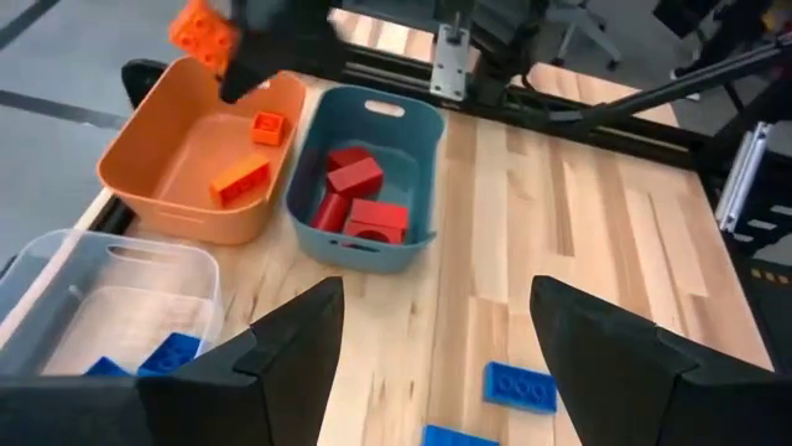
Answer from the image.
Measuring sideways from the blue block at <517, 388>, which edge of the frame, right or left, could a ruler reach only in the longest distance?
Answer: left
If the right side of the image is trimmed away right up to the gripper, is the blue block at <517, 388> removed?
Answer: yes
